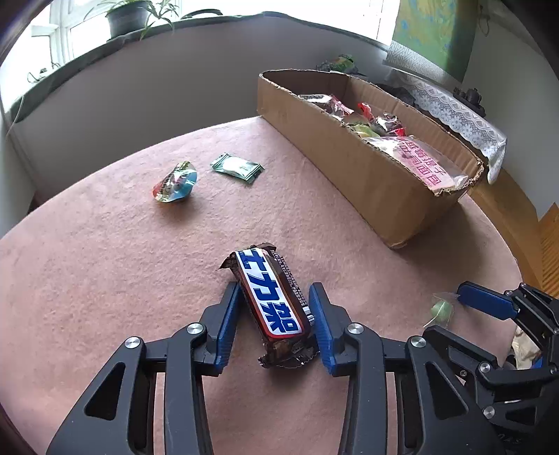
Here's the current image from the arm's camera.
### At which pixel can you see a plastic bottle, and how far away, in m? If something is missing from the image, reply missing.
missing

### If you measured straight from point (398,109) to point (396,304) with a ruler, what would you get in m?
0.260 metres.

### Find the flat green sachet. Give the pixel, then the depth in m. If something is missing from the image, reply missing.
(238,168), 0.185 metres

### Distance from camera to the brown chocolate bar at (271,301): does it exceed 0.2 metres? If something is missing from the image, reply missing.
No.

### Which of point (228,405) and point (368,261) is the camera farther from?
Point (368,261).

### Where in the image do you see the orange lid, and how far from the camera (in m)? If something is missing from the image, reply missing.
missing

